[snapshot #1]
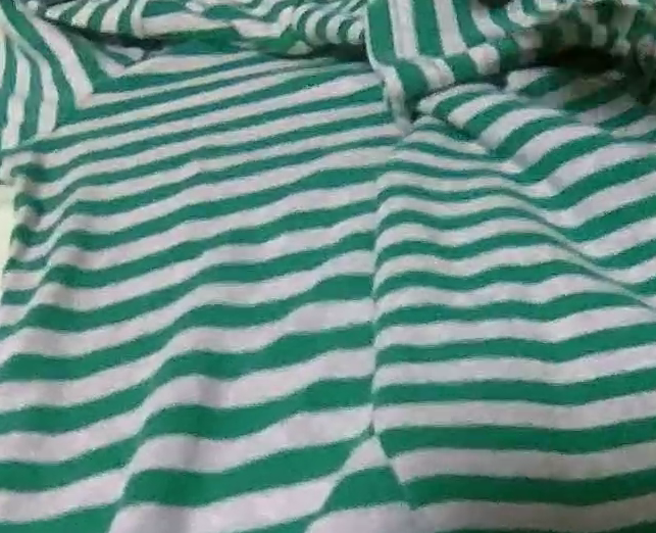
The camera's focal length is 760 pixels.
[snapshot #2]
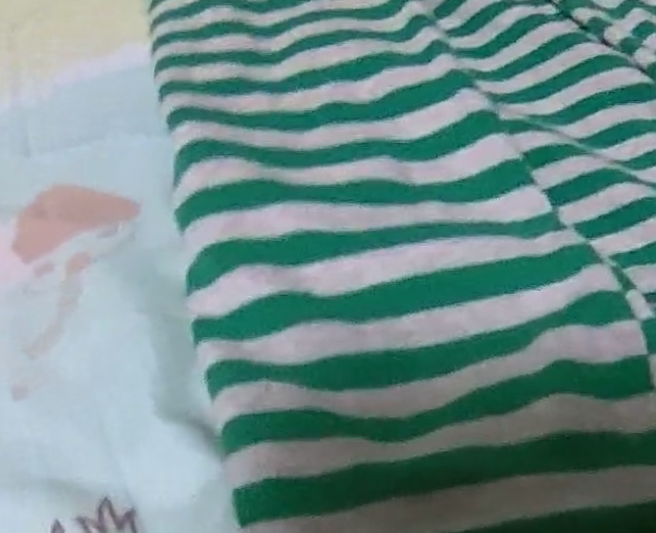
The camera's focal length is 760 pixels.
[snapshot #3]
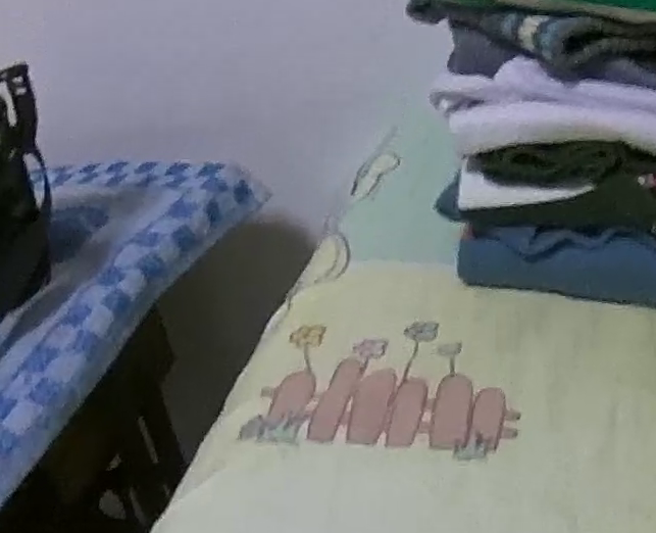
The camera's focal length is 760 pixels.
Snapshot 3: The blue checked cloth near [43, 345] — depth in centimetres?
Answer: 44.7
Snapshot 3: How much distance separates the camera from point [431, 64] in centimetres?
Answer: 59.9
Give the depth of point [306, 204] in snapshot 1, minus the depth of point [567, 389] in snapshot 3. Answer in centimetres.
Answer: -8.7
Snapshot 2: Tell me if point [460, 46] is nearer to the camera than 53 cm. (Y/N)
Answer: Y
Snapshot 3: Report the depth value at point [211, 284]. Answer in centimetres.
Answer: 75.2
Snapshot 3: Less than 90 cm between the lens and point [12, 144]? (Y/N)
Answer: Y
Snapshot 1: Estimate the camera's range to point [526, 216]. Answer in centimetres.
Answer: 22.9
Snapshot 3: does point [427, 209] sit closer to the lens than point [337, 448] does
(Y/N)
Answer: N
